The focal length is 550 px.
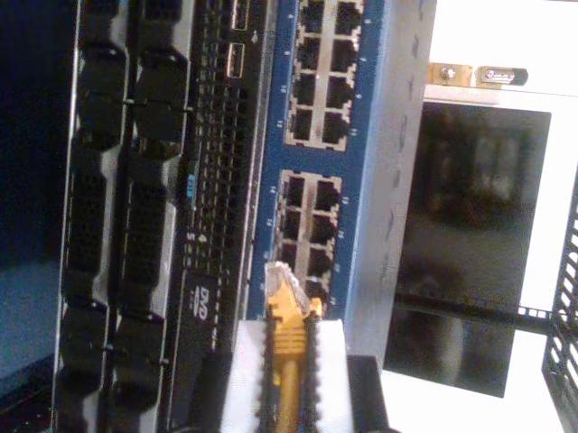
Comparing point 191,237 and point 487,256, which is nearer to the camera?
point 191,237

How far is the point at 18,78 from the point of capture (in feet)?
1.143

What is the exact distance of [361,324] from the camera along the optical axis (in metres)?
0.269

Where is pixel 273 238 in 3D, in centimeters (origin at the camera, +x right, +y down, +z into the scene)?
(-1.0, 1.0, 23.4)

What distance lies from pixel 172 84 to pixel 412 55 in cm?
13.9

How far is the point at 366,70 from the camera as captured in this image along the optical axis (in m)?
0.217

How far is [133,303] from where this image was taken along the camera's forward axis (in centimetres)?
23.9

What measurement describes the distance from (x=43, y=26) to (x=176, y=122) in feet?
0.635

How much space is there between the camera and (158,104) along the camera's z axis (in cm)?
23.1

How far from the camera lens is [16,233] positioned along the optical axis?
38.5cm

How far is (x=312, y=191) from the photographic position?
22.7 centimetres

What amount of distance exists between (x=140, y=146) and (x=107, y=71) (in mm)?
35

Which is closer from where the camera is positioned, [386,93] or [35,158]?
[386,93]

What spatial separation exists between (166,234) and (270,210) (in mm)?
45

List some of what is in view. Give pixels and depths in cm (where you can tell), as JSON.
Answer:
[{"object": "blue switch", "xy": [361, 153], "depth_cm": 22.0}, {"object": "cable", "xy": [289, 346]}]

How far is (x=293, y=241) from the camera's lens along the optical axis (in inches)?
9.14

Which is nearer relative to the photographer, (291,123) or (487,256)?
(291,123)

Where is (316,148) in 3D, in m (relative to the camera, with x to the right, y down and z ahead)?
(0.009, -0.027, 0.225)
